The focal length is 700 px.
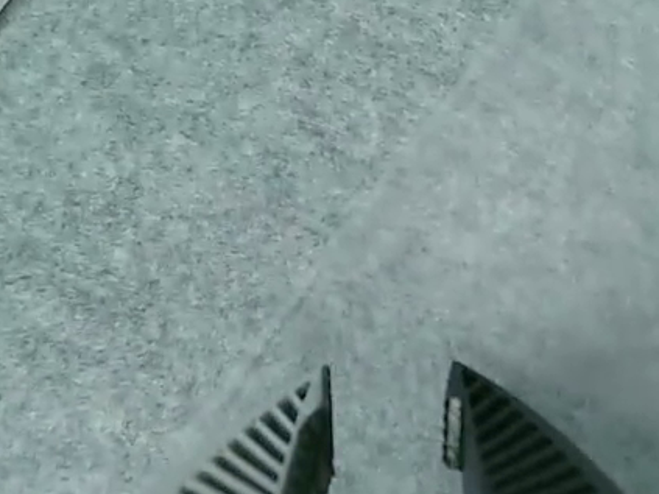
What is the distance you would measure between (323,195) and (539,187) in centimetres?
7.6

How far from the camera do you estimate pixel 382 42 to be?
0.26 meters

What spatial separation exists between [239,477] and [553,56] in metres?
0.21

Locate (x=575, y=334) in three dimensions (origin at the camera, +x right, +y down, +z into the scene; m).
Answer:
(0.082, 0.029, 0.228)

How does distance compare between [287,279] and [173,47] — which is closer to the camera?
[287,279]

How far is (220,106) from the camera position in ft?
0.85

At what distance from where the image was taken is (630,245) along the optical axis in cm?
23.5

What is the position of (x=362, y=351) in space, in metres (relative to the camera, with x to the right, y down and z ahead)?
(0.011, 0.034, 0.231)

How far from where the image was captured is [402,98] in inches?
10.09

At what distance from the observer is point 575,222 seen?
0.24 m

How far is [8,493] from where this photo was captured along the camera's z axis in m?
0.23

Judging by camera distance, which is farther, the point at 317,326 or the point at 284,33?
the point at 284,33

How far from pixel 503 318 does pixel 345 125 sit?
0.09 m

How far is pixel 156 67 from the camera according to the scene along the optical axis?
26.6 cm

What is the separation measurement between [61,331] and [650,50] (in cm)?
23.0

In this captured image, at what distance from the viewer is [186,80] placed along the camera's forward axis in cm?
26.3

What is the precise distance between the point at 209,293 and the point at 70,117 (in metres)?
0.08

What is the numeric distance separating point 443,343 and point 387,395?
0.03 meters

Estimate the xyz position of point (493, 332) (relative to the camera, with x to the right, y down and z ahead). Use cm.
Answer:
(5.4, 2.8, 23.0)

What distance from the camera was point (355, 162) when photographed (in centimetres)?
25.0

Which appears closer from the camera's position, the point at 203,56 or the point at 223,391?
the point at 223,391
